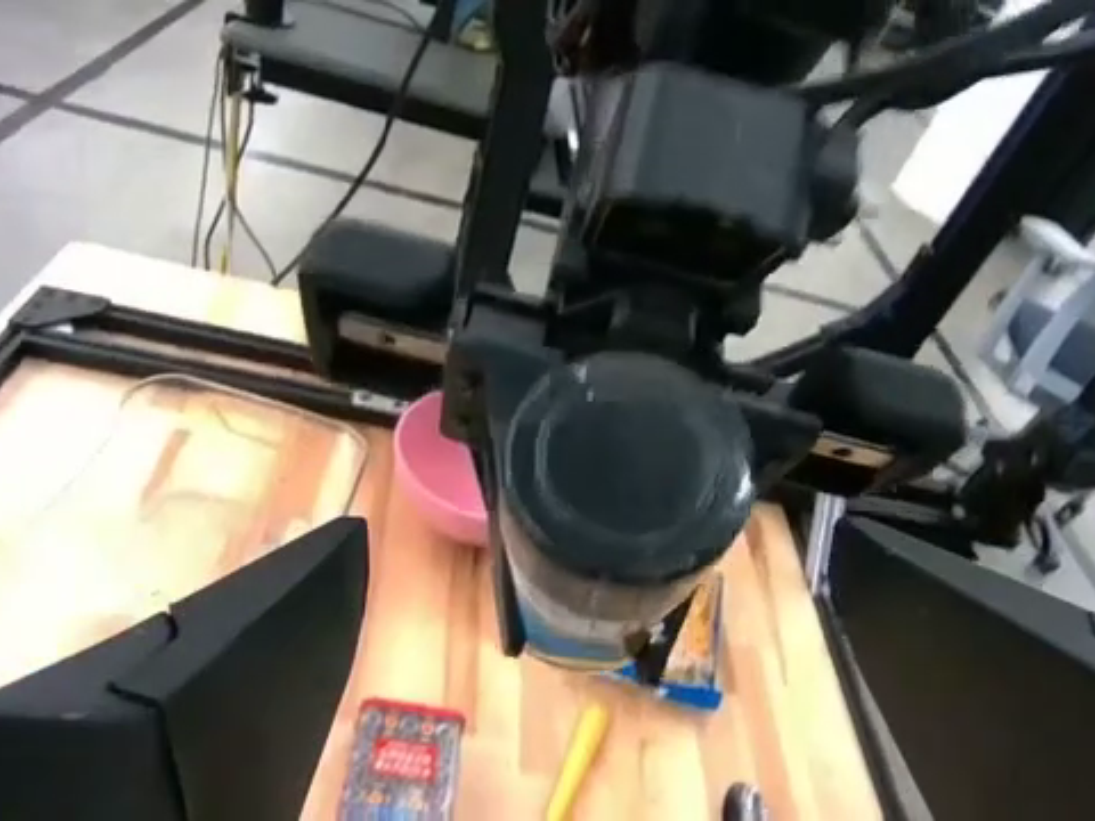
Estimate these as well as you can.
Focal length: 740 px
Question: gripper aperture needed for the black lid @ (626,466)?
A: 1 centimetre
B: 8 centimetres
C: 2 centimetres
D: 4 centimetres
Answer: D

